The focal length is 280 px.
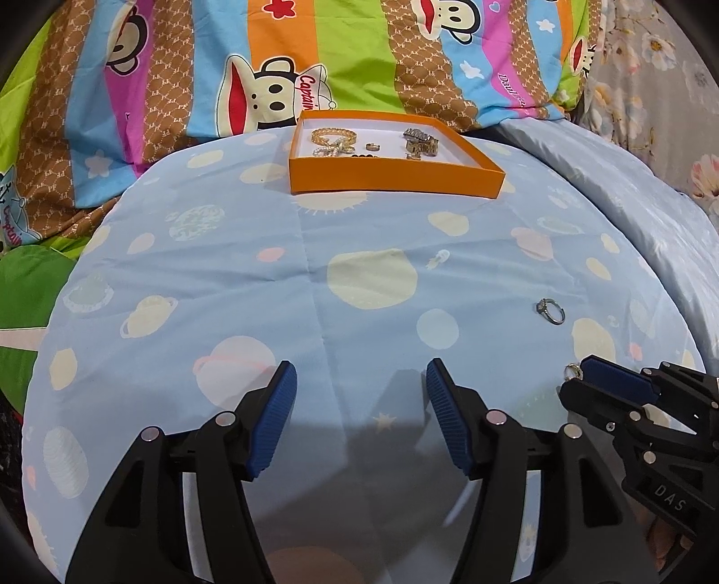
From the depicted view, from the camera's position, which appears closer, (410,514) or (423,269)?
(410,514)

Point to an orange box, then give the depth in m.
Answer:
[396, 180], 0.226 m

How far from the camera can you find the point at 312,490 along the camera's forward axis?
9.1cm

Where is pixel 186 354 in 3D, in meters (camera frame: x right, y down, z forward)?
(-0.093, 0.034, 0.125)

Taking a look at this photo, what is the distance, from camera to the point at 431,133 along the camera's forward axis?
0.369 m

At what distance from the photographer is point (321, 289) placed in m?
0.159

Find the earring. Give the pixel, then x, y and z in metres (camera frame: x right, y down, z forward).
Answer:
[572,371], at (0.130, 0.048, 0.127)

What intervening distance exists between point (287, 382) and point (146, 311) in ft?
0.377

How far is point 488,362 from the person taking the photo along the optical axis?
0.133 meters

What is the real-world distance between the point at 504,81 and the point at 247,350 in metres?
0.797

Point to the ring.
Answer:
[551,311]

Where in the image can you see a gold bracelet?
(335, 135)

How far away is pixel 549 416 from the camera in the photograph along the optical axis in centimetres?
11.1

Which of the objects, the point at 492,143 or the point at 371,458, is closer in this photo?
the point at 371,458

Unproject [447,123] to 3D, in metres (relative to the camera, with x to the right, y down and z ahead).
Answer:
(0.173, -0.331, 0.450)

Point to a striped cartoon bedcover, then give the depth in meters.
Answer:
[270, 68], 0.345 meters

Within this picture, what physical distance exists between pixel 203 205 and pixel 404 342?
20.9 cm

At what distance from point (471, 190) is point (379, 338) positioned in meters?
0.185

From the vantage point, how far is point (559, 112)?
1.916 feet

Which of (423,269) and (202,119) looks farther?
(202,119)

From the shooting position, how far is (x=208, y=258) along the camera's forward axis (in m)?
0.171

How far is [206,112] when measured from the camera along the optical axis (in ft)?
1.158
